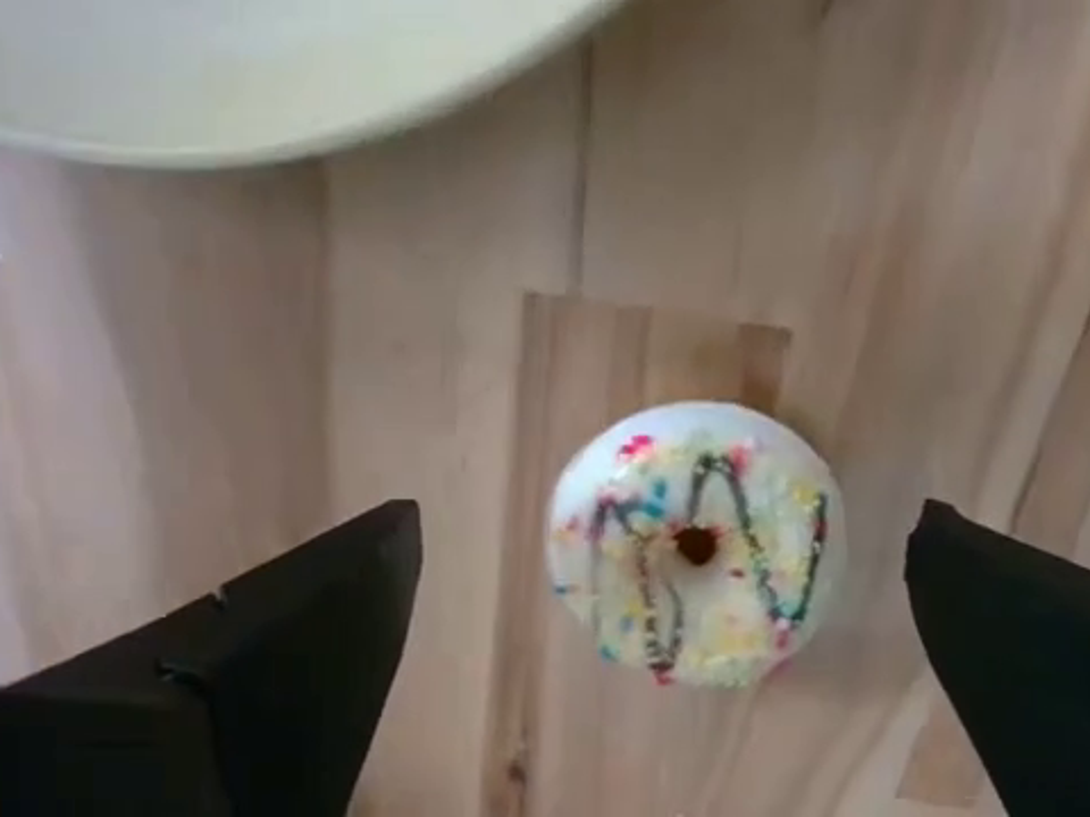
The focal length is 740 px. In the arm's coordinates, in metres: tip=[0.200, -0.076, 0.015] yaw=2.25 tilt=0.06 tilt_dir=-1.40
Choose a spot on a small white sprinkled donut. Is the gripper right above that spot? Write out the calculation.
Small white sprinkled donut: pixel (693, 545)
Where the gripper would land: (675, 532)
Offset right in the picture ~ 0.003 m
Offset up in the picture ~ -0.004 m
Picture right, in the arm's axes = (cos(yaw), sin(yaw)) = (cos(2.25), sin(2.25)) = (-0.628, 0.778)
Picture up, in the arm's axes = (-sin(yaw), cos(yaw)) = (-0.778, -0.628)
Move = offset right * picture right + offset up * picture up = 0.003 * (-0.628, 0.778) + (-0.004) * (-0.778, -0.628) = (0.001, 0.005) m
Goal = tip + move = (0.200, -0.076) + (0.001, 0.005) = (0.201, -0.071) m
Length of the move = sqrt(0.001**2 + 0.005**2) = 0.005 m
Lined up (within 0.02 m)? 0.005 < 0.02, so yes
